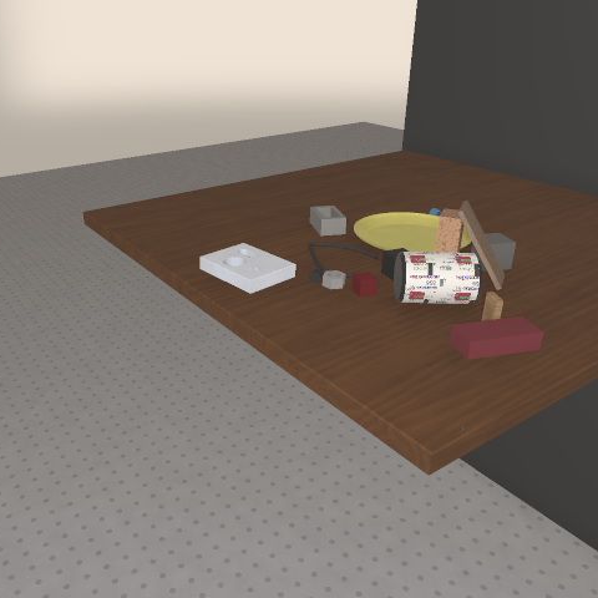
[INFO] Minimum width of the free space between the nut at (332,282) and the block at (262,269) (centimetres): 4.9
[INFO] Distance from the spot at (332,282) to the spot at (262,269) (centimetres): 11.0
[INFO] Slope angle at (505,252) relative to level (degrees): 90
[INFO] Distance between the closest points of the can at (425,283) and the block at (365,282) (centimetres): 2.7
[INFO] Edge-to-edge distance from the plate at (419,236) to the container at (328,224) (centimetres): 1.5
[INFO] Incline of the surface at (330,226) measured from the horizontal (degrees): 89
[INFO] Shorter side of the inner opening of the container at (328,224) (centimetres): 3.1
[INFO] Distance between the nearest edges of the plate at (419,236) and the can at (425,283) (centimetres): 10.6
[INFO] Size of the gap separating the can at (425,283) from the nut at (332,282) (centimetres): 7.4
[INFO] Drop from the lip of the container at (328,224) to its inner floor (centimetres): 2.3
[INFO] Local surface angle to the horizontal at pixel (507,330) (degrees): 2
